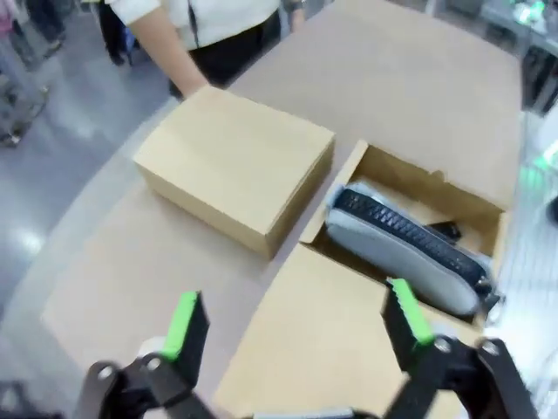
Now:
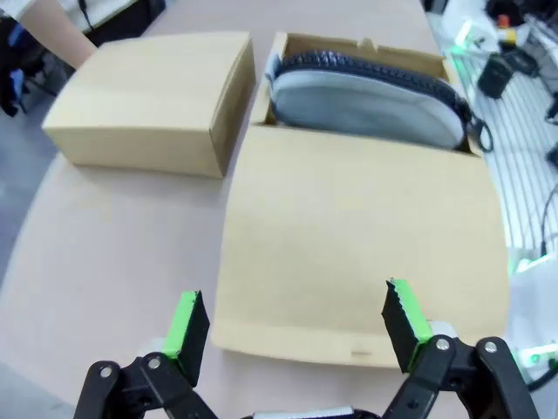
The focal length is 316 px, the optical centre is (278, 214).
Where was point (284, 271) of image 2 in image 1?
[277, 370]
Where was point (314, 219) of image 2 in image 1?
[314, 342]
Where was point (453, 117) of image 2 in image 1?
[469, 295]
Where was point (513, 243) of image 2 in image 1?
hidden
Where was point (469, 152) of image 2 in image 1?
[473, 325]
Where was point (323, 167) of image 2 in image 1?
[340, 302]
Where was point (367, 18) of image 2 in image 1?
[461, 120]
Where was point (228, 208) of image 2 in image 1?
[257, 308]
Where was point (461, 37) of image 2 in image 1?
[550, 152]
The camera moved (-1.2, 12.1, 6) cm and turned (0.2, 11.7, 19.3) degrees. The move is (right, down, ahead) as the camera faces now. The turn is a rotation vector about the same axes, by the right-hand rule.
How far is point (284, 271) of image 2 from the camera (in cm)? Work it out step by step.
Same point in image 1: (277, 370)
Lens distortion: too large to triangulate
Depth by eye ≈ 24.2 cm
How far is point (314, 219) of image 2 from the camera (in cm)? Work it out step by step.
Same point in image 1: (314, 342)
Lens distortion: too large to triangulate
Depth by eye ≈ 25.6 cm
